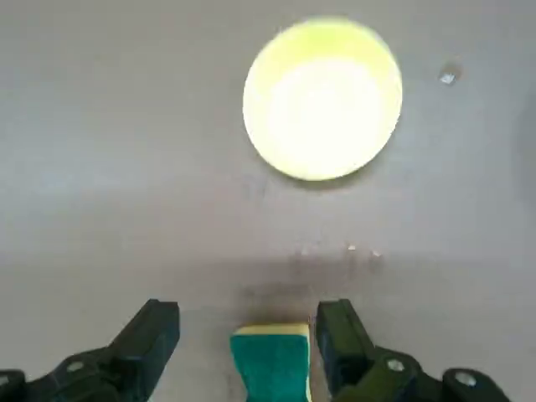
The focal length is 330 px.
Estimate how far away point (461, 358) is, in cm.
26.5
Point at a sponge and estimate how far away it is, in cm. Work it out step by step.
Position in the image: (271, 362)
Opposite edges: (234, 363), (309, 362)
Span in the image = √((309 - 234)² + (363 - 362)²) = 75 px
True span ≈ 6.2 cm
Distance = focal length · true span / span in the image = 330 · 6.2 / 75 = 27.3 cm
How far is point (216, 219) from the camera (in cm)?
31.1
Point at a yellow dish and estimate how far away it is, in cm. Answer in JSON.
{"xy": [323, 100], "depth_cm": 28.3}
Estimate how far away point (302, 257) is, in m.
0.294
